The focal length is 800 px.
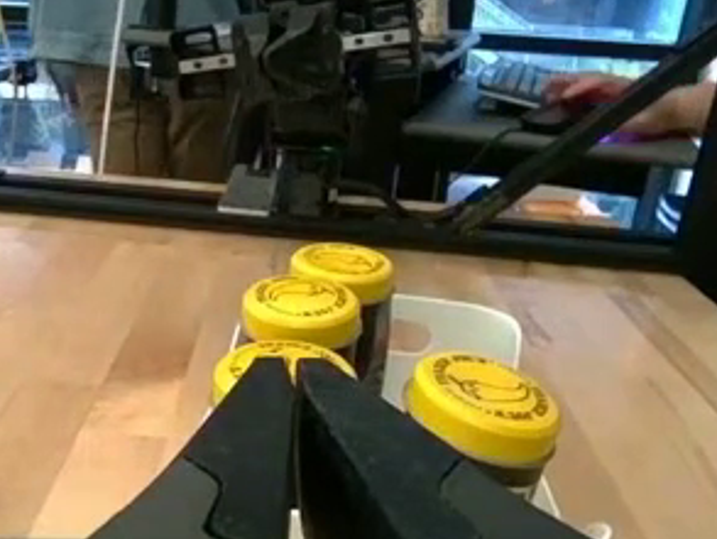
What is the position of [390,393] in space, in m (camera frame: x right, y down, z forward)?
(0.015, 0.067, 0.442)

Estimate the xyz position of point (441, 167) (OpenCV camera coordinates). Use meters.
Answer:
(0.104, -0.134, 1.083)

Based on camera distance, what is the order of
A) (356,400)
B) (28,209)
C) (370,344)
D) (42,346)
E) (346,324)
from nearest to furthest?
(356,400) → (346,324) → (370,344) → (42,346) → (28,209)

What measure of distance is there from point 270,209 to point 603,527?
449 mm

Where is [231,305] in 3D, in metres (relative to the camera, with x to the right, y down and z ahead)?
(-0.097, 0.027, 0.597)

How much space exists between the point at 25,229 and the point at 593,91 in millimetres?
794

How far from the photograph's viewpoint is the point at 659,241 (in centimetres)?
82.0

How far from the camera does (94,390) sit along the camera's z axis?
0.45 metres

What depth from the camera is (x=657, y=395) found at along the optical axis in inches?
21.90

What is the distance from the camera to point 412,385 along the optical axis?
270 millimetres

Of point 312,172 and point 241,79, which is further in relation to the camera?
point 312,172

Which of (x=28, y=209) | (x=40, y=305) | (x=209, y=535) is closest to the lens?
(x=209, y=535)

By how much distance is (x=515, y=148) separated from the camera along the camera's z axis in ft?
3.44

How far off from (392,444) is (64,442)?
364 millimetres

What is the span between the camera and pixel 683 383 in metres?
0.58

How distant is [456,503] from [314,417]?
23 mm

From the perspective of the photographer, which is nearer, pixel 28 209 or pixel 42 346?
pixel 42 346

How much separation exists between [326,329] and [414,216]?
1.636 feet

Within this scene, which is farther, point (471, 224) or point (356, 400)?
point (471, 224)

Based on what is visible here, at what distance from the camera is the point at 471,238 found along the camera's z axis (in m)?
0.78

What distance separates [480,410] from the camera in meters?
0.26

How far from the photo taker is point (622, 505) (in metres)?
0.43
